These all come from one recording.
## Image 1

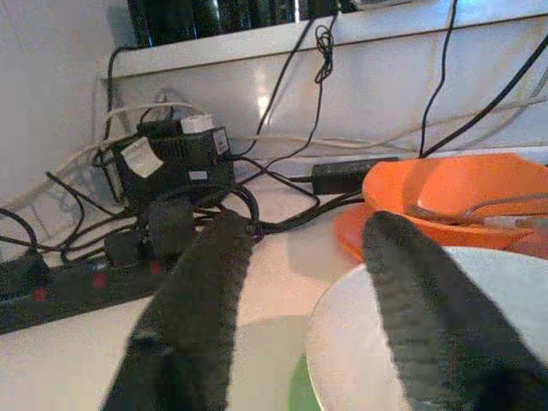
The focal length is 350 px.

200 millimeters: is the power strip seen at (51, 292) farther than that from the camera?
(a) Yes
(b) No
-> (a)
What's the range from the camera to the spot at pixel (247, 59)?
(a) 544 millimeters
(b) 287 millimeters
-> (a)
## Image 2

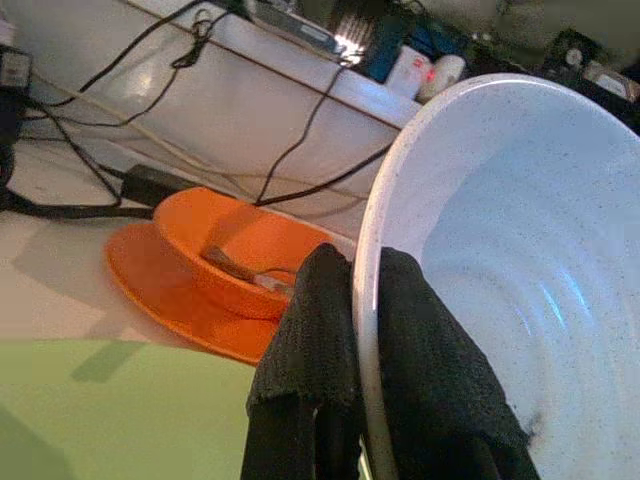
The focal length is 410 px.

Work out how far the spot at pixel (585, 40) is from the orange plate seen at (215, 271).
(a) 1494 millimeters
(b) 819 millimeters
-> (b)
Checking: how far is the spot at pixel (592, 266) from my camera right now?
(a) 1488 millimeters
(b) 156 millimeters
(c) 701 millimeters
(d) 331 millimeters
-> (b)
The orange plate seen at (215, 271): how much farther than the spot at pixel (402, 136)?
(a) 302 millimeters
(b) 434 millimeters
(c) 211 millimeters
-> (c)
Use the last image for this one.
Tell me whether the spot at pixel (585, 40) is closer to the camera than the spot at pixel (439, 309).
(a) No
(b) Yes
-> (a)
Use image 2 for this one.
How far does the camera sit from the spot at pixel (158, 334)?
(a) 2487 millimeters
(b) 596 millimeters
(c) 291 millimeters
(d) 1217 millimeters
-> (c)
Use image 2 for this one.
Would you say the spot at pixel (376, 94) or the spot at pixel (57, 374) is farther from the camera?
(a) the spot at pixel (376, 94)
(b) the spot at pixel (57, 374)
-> (a)
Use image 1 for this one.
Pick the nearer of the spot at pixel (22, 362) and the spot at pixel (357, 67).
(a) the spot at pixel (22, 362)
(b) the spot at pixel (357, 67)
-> (a)
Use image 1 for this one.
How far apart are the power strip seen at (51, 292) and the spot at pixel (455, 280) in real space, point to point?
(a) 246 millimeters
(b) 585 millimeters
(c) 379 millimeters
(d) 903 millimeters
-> (c)
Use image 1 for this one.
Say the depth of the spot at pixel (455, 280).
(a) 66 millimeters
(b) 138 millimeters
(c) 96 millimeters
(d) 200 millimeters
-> (a)
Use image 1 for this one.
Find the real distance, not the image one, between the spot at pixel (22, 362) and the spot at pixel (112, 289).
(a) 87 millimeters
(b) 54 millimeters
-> (a)
